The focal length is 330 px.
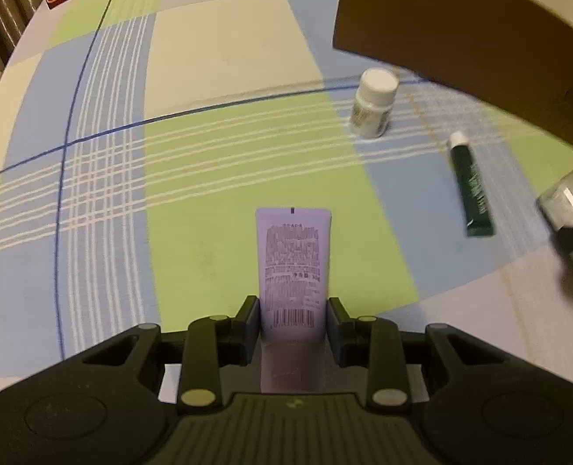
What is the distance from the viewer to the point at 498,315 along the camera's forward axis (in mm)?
174

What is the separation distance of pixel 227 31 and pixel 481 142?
0.251 metres

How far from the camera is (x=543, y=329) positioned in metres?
0.169

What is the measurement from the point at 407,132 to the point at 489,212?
8.7 cm

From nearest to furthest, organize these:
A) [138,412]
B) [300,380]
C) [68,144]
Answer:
[138,412] < [300,380] < [68,144]

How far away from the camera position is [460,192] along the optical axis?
0.673 ft

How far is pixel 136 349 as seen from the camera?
0.078 meters

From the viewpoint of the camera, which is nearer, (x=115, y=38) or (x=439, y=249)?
(x=439, y=249)

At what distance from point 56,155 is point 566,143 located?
479 mm

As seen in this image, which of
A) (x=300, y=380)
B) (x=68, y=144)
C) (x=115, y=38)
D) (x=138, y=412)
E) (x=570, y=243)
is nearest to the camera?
(x=138, y=412)

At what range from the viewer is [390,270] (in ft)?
0.610

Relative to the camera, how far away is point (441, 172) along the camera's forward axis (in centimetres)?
21.6

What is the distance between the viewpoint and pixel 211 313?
17.3 cm

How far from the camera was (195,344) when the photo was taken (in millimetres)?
84

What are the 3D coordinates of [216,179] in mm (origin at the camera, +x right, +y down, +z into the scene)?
(-45, -34, 206)

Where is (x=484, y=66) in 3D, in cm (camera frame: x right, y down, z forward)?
(16.7, -14.0, 21.4)

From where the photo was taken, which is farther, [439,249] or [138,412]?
[439,249]

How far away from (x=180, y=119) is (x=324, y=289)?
16.9cm

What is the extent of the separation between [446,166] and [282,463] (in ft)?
0.747

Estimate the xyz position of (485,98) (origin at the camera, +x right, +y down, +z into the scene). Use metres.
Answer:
(0.185, -0.124, 0.245)

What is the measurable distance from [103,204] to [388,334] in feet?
0.631

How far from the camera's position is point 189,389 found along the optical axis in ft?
0.207
